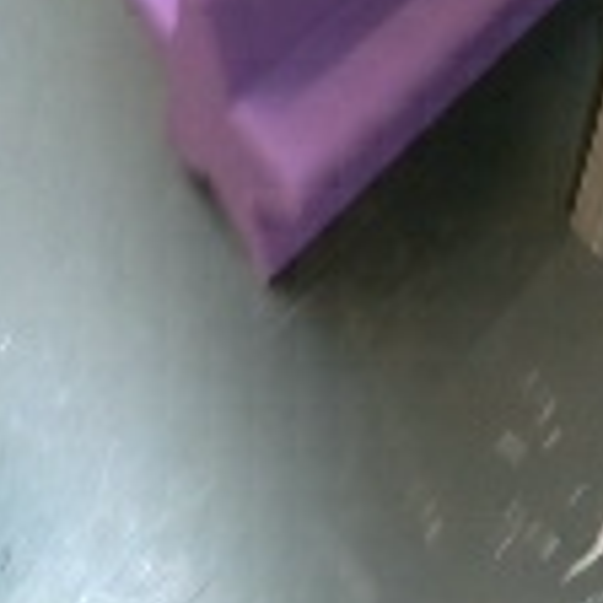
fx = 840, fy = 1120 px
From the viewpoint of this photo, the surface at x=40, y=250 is 14.1 centimetres away.
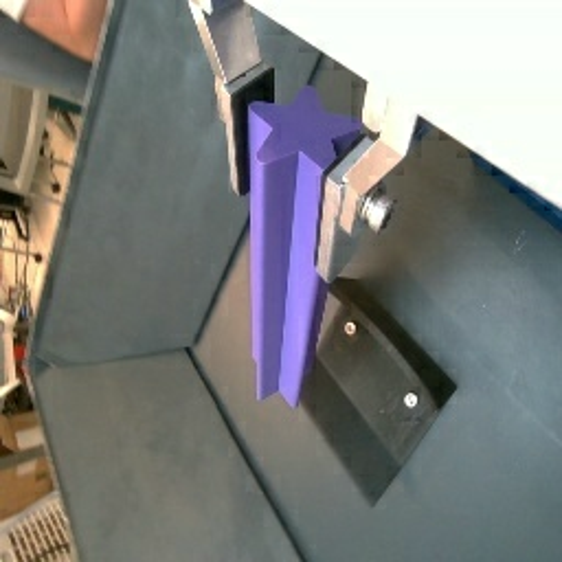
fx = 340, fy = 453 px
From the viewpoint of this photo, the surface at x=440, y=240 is 30.9 centimetres away.
